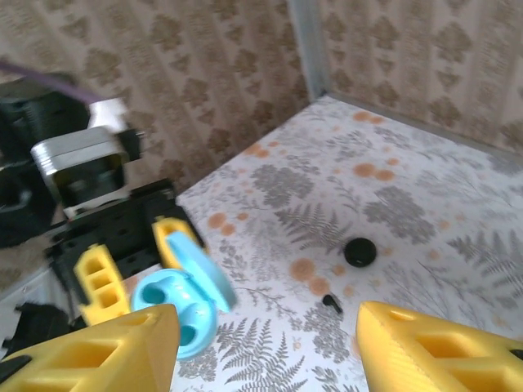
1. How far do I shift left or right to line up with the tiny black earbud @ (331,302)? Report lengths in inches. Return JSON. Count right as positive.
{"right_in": 3.8}
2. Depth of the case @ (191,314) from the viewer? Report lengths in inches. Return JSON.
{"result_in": 7.5}
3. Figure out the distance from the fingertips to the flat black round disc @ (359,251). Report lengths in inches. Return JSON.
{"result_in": 16.2}
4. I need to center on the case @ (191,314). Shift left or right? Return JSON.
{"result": "left"}
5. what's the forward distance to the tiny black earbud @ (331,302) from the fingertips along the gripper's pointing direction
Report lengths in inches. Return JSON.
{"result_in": 10.8}
